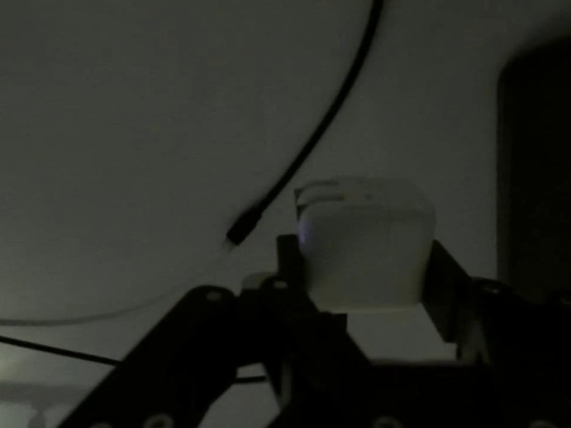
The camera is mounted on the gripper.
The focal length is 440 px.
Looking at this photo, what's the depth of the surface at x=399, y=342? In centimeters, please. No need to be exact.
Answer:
32
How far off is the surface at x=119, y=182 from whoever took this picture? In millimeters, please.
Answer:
190
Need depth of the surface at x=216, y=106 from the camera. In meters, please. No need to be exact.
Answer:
0.18
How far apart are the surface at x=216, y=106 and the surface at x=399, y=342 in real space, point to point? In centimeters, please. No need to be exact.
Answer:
23
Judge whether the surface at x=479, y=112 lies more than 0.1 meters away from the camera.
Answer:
Yep.
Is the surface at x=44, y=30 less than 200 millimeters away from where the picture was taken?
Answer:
Yep.
